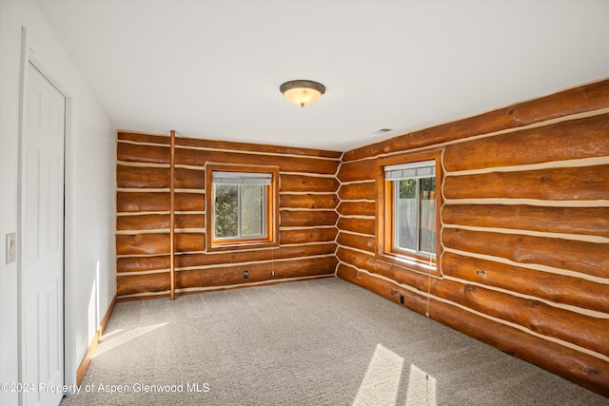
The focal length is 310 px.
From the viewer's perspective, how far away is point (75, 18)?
1732mm

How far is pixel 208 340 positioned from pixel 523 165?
3.56 meters

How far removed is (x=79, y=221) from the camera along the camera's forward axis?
251 centimetres

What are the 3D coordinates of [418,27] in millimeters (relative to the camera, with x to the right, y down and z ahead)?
(650, -1006, 1784)

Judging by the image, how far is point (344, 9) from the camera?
63.6 inches

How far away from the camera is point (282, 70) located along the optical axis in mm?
2371

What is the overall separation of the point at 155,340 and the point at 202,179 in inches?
94.6

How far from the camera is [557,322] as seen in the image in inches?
104

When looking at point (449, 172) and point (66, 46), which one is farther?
point (449, 172)

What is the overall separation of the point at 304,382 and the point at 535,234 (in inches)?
95.2

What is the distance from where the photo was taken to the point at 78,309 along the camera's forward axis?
8.14 ft

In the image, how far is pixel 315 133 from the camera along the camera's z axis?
176 inches

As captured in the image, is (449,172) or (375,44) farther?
(449,172)

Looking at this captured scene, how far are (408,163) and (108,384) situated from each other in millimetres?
4083

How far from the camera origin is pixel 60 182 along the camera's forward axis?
2.21 m

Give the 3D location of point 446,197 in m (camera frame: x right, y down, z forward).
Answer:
(1.70, -0.07, 3.72)

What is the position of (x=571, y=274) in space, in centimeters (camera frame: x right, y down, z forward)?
(220, 59, 257)

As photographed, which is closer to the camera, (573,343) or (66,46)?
(66,46)

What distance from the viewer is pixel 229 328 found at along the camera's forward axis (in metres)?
3.58

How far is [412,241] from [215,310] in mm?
2891

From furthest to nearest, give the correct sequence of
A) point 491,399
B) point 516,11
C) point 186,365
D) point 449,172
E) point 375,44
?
point 449,172 > point 186,365 > point 491,399 > point 375,44 > point 516,11

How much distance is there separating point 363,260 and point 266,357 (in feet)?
8.84

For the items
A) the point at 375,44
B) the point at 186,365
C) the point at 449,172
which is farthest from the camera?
the point at 449,172
